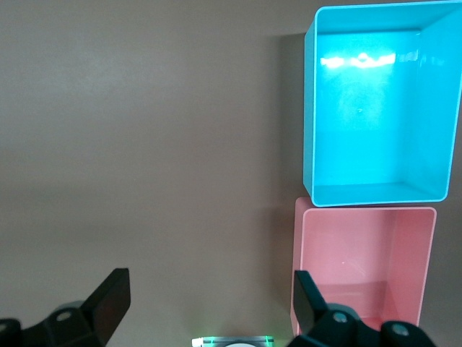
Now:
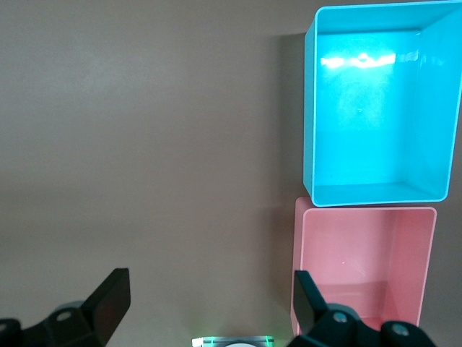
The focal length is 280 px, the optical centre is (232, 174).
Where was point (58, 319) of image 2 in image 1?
on the gripper
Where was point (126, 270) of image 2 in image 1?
on the gripper
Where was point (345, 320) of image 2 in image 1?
on the gripper
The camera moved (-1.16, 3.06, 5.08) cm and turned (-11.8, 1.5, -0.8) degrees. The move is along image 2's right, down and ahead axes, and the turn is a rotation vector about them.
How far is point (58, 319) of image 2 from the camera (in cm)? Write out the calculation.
Match in image 1: it moves with the camera, so can't triangulate
Depth ≈ 10.3 cm
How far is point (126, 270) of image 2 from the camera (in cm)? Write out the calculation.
Match in image 1: it moves with the camera, so can't triangulate
Depth ≈ 14.7 cm
